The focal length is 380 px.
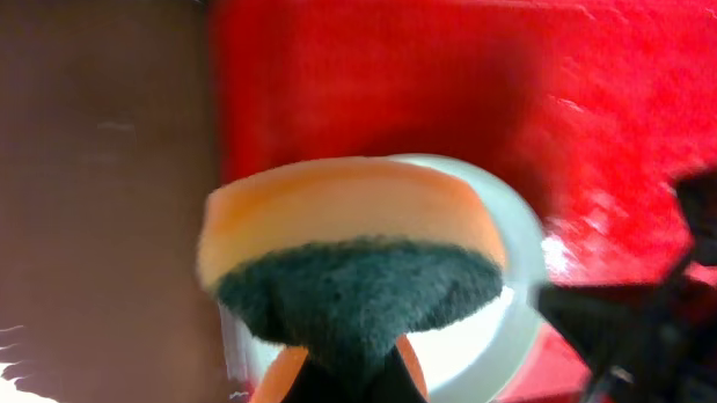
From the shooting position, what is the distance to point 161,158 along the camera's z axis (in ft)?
0.633

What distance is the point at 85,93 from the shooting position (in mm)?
180

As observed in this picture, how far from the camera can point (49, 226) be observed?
189 mm

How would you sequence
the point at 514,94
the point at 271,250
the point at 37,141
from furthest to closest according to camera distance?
the point at 514,94 → the point at 37,141 → the point at 271,250

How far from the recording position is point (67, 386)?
0.679 feet

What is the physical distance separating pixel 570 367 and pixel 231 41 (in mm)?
314

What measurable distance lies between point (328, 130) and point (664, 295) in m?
0.188

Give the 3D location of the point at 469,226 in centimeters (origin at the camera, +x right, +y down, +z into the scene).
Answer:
(2.2, 0.5, 7.5)

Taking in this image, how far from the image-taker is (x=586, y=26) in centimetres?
22.4

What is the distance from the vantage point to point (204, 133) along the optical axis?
0.639 ft

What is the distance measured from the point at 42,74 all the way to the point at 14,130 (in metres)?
0.030

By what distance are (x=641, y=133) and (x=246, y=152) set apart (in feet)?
0.827

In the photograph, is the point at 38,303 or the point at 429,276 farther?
the point at 38,303

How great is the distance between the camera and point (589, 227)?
0.255m

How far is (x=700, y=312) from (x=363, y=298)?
7.08 inches

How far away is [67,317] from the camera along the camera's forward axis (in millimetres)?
200

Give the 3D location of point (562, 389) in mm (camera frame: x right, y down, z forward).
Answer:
(154, 142, 281)

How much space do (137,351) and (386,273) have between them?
0.684ft

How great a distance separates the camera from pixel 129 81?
0.183 meters

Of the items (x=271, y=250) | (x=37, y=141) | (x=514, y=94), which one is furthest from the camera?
(x=514, y=94)

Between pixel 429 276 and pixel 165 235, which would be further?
pixel 165 235

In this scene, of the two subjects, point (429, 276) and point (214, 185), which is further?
point (214, 185)

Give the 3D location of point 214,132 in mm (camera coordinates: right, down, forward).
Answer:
(-75, -36, 195)
